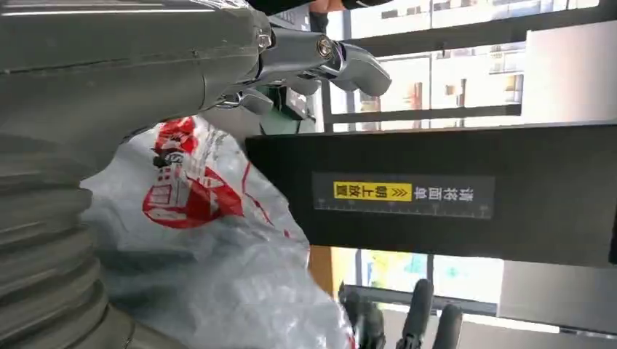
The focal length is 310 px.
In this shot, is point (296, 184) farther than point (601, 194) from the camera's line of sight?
Yes

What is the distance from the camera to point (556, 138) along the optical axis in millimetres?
289

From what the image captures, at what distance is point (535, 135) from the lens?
0.294 meters

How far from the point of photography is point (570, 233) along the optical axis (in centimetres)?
30.2

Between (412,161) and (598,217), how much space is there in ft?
0.584

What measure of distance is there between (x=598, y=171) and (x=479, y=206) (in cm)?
10.3

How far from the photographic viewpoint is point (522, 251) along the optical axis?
1.058ft

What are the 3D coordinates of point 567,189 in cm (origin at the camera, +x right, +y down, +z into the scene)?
(24.3, 1.3, 29.5)

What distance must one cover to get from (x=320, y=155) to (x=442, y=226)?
161mm

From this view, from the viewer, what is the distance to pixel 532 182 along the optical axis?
0.304 meters

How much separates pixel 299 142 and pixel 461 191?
192mm

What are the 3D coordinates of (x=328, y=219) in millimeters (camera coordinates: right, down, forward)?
(18, 55, 395)

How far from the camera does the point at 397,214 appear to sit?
1.186 feet

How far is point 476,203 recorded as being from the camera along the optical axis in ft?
1.074

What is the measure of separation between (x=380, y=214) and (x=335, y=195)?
0.058 meters

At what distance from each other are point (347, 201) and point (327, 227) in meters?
0.047

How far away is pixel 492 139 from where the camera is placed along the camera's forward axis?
0.309m

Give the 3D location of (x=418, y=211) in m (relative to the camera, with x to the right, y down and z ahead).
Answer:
(0.117, 0.040, 0.352)

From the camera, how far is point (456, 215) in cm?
33.7
